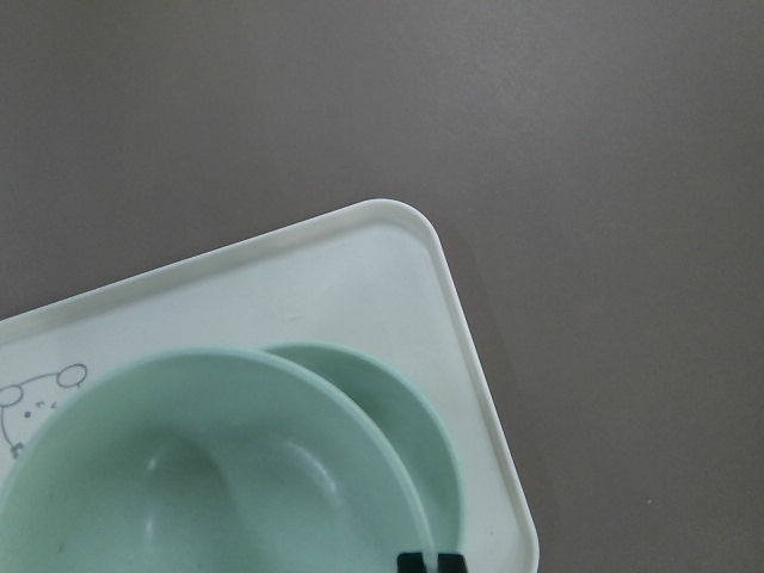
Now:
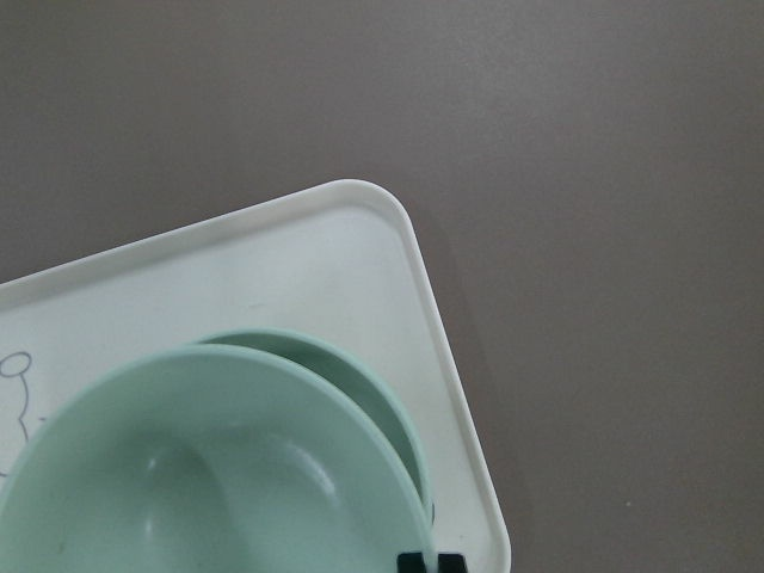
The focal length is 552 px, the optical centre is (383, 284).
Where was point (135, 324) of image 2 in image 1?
[183, 336]
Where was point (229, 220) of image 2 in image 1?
[269, 238]
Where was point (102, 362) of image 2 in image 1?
hidden
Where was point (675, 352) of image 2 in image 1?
[692, 358]
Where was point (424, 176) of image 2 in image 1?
[450, 194]
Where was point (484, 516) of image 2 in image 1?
[512, 513]
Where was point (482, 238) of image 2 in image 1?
[506, 251]
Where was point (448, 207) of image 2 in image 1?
[473, 222]
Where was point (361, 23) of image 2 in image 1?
[387, 50]
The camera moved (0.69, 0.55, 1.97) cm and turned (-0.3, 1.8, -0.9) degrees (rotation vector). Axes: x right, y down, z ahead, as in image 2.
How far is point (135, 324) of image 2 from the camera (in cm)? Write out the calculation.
Match in image 1: (183, 336)
Lens distortion: small
Corrected for the turn = (183, 336) rotated by (0.3, -1.8, 0.9) degrees = (162, 330)
Shift in x = 162 - 135 = 27 px
Pixels from centre = 162 - 383 = -221 px
Depth = (focal length * move right - pixels from centre * move ahead) / shift = (552 * 0.69 - (-221) * 1.97) / 27 = (380.88 - (-435.37)) / 27 = 816.25 / 27 = 30.2 cm
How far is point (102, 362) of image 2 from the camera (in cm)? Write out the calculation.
Match in image 1: hidden, so can't triangulate
Depth by eye ~ 29.2 cm
